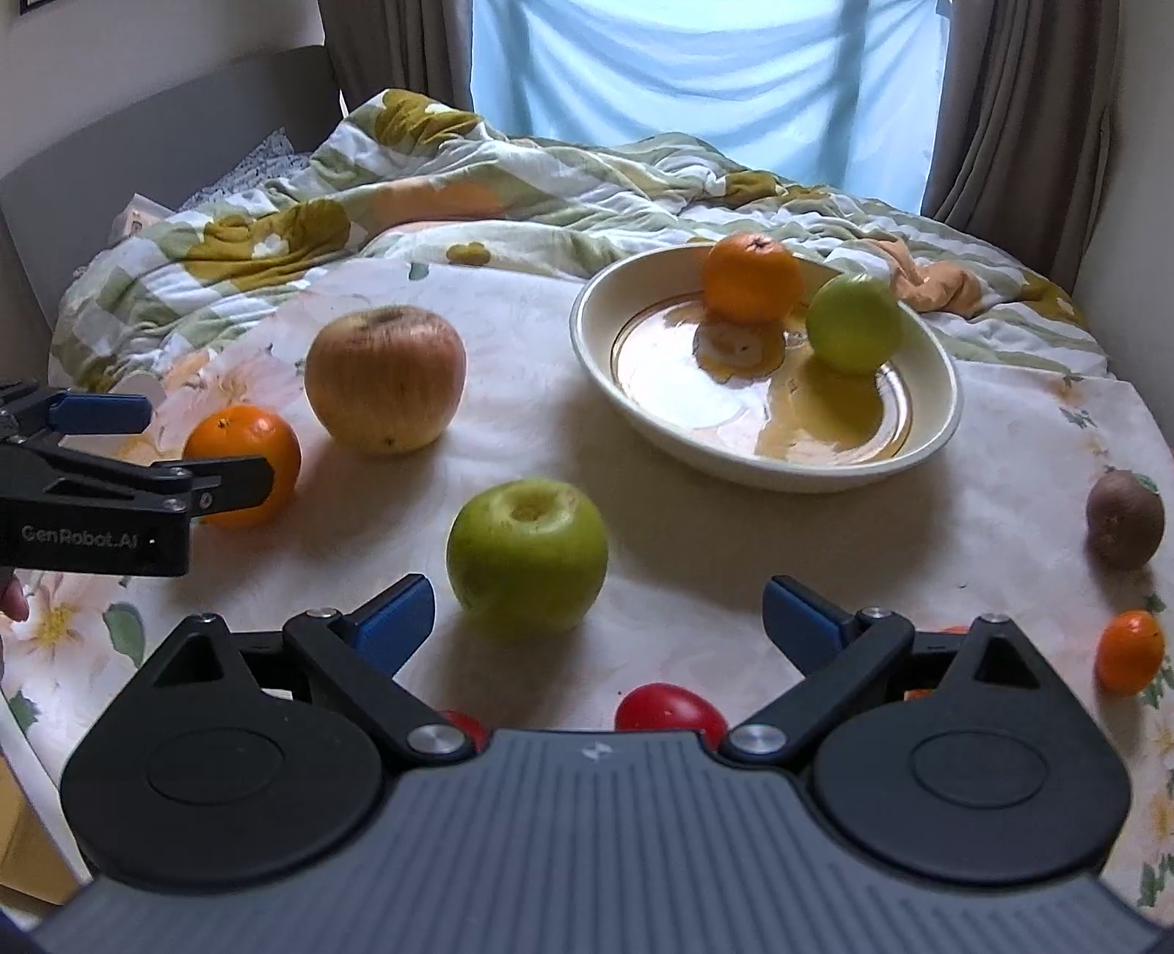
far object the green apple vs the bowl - The bowl.
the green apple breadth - 0.049 m.
